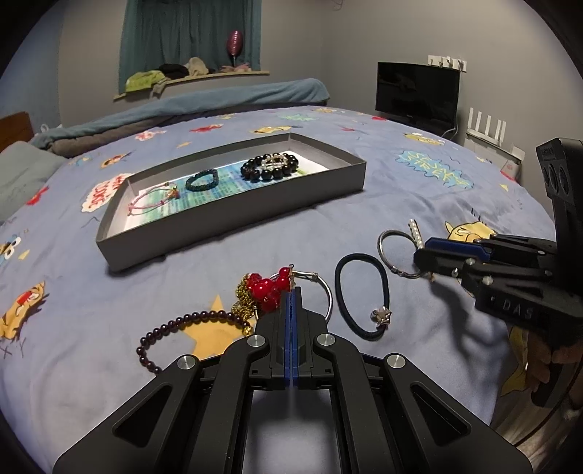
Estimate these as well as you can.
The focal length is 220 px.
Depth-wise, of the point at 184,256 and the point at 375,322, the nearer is the point at 375,322.
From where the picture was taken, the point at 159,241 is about 6.7 inches away.
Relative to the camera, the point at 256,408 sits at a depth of 3.6 inches.
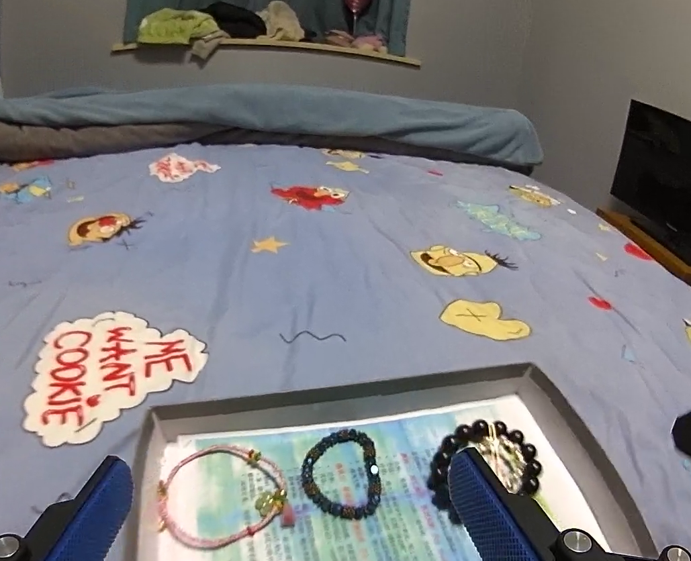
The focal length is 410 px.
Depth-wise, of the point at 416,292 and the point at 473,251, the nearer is the point at 416,292.
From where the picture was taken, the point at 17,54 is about 56.0 inches away.
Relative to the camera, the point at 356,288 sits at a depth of 17.7 inches.
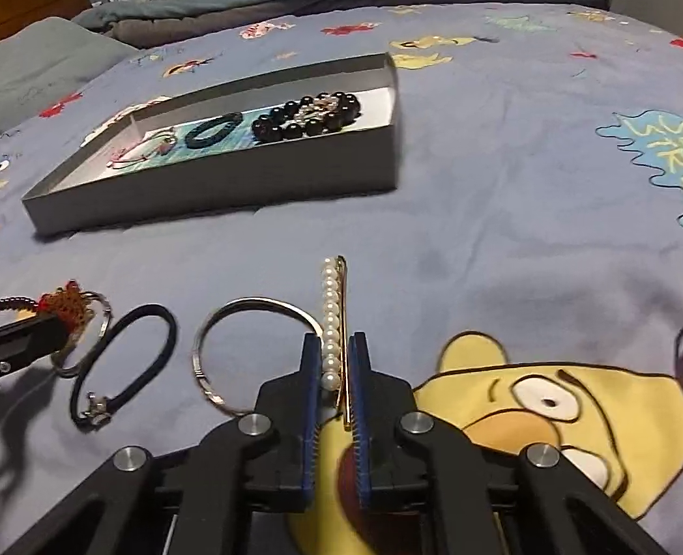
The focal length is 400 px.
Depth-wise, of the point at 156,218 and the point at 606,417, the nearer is the point at 606,417.
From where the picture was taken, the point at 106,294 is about 7.2 inches away.
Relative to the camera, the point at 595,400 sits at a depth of 4.1 inches.
